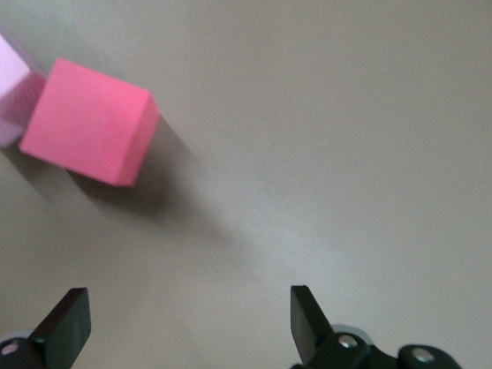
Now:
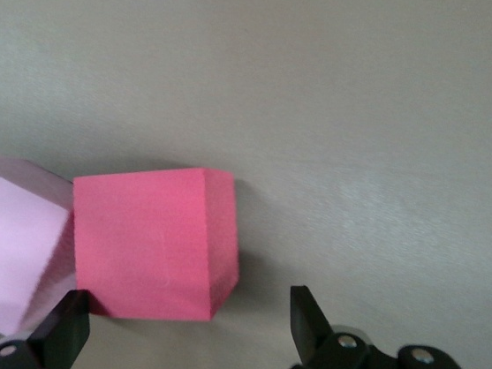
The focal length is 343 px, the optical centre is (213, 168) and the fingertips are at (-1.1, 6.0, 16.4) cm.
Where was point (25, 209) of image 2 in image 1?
[0, 55]
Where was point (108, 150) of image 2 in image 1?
[79, 56]
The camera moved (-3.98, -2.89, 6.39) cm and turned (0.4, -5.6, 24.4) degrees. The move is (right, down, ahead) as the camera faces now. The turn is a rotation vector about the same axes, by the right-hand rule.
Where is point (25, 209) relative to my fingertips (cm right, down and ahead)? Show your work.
In image 1: (0, 55)
Lens distortion: small
With the camera's turn undone = (0, 55) rotated by (-0.4, 5.6, -24.4) degrees = (18, 149)
Disparity in y = 149 - 209 = -60 px
Pixels from centre = 149 - 168 = -19 px
Depth = (focal length × move down - pixels from centre × move ahead) / disparity = (343 × (-2.89) - (-19) × 6.39) / (-60) = (-991.27 - (-121.41)) / (-60) = -869.86 / (-60) = 14.5 cm
Right of the camera = (x - centre x) × depth / focal length = (25 - 213) × 14.5 / 343 = -7.9 cm
Down from the camera = (y - centre y) × depth / focal length = (209 - 168) × 14.5 / 343 = 1.7 cm
From the fingertips = (right, down, depth) - fingertips = (-7.9, 1.7, 14.5) - (-1.1, 6.0, 16.4) = (-6.8, -4.3, -1.9) cm
Is that point where the fingertips would close? no
